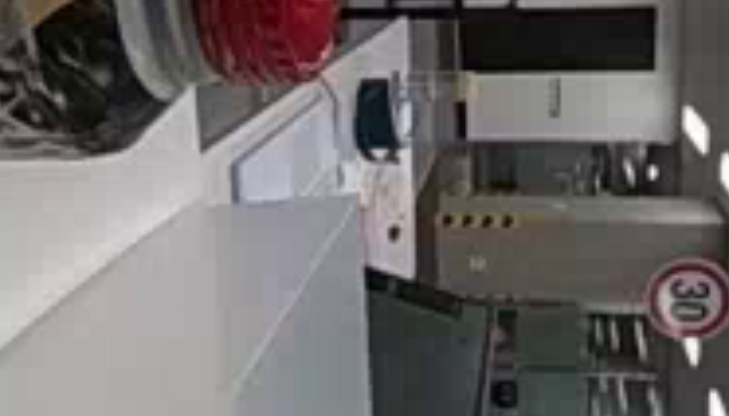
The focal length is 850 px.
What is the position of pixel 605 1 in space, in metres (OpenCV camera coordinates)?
(2.050, -1.753, 7.038)

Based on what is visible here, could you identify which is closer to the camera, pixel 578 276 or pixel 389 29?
pixel 389 29

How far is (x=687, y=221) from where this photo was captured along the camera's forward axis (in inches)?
251.75

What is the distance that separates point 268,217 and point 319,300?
6.1cm

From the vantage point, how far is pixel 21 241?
11.60 inches

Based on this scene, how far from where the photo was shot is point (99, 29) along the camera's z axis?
0.461 ft

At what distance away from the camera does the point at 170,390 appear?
0.834 ft

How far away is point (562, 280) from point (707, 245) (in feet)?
3.70

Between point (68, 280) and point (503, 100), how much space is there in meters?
7.37

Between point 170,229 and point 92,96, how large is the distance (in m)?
0.25

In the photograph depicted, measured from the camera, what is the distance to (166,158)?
410mm

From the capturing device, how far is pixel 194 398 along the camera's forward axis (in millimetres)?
248

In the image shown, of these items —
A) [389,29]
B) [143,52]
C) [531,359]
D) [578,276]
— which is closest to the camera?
[143,52]

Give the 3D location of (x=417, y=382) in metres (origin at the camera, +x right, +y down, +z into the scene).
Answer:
(0.059, 0.190, 0.964)

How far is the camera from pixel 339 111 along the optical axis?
1199 millimetres

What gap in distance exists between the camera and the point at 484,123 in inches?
299.93

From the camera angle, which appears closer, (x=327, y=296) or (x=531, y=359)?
(x=327, y=296)

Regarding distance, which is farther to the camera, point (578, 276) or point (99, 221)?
point (578, 276)

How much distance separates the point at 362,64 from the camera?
53.74 inches

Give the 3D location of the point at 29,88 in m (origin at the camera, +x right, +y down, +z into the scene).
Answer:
(-0.056, -0.020, 0.141)

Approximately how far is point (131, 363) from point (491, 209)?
21.885 feet

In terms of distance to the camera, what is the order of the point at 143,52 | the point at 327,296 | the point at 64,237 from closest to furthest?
the point at 143,52 < the point at 64,237 < the point at 327,296

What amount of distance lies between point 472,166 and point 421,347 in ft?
22.30
